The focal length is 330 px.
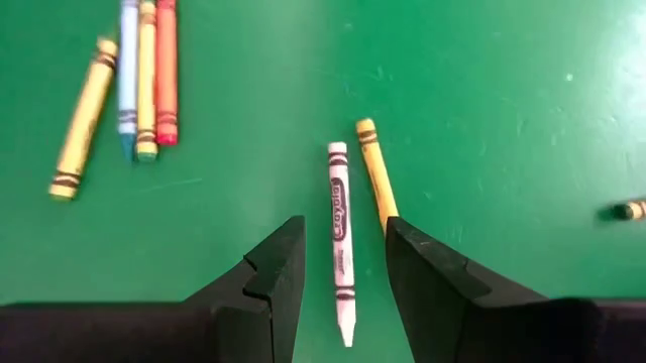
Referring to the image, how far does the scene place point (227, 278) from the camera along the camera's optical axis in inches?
2.59

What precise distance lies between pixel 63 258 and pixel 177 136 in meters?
0.076

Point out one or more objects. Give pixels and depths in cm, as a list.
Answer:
- white crayon [339,242]: 14.9 cm
- yellow-orange crayon [377,176]: 15.5 cm

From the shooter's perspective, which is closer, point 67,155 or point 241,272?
point 241,272

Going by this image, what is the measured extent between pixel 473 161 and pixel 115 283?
181 mm

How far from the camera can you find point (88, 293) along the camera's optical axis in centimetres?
14.7

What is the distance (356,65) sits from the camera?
171 mm

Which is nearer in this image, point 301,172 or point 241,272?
point 241,272

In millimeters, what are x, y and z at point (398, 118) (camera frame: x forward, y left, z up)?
(167, -39, 31)

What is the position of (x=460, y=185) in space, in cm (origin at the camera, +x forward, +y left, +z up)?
(16.4, -7.0, -0.3)

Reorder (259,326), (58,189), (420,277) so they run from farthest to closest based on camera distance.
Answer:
(58,189)
(420,277)
(259,326)

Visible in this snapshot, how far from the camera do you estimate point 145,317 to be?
3.4 cm

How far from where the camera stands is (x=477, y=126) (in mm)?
169

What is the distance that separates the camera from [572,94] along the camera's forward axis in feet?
0.571

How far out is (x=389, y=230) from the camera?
0.100m

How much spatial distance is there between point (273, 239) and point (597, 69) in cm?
20.2

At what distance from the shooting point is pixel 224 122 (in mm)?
163
